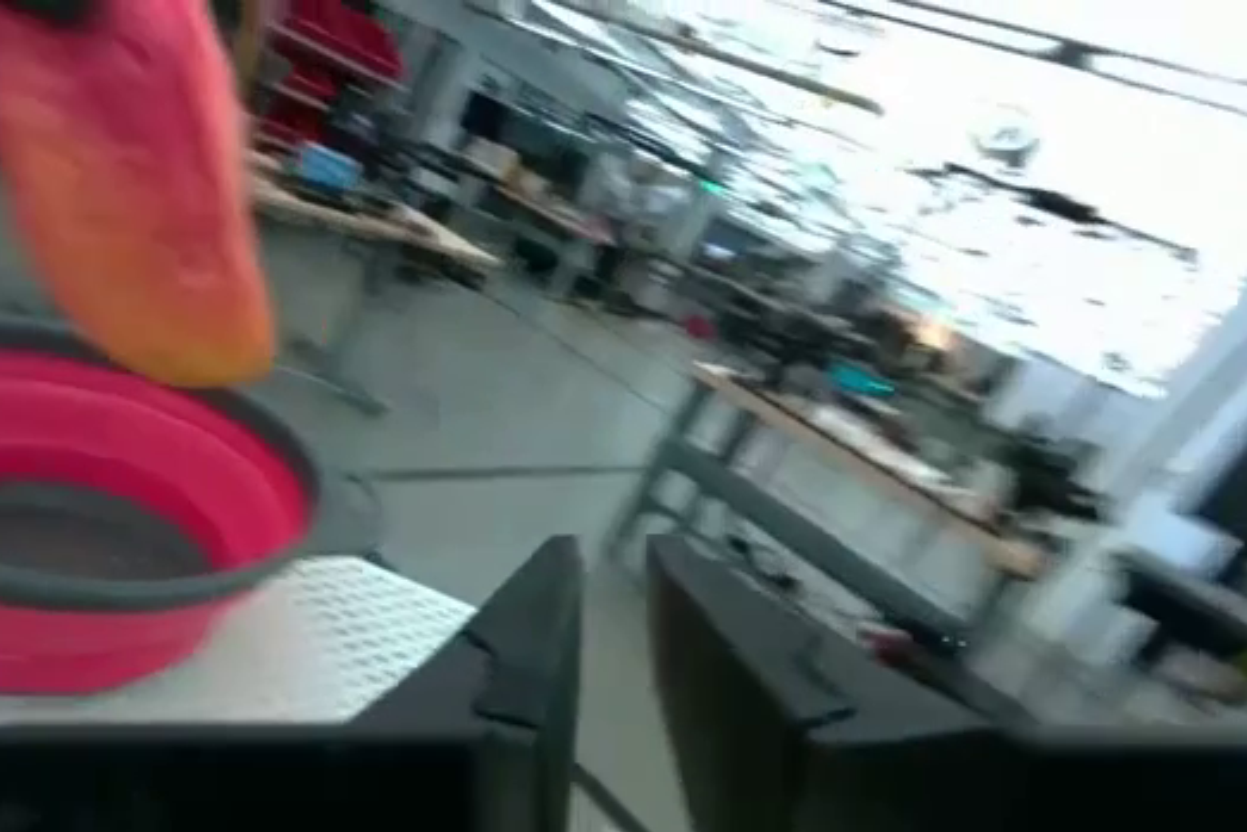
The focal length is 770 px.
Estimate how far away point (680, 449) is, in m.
2.829
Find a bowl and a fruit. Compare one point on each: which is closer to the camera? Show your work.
Bowl: pixel (32, 516), depth ≈ 35.5 cm
Fruit: pixel (127, 203), depth ≈ 18.4 cm
Compare the depths: 18.4 < 35.5
Closer: fruit
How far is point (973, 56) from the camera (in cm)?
357.8
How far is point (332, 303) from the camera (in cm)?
421.7
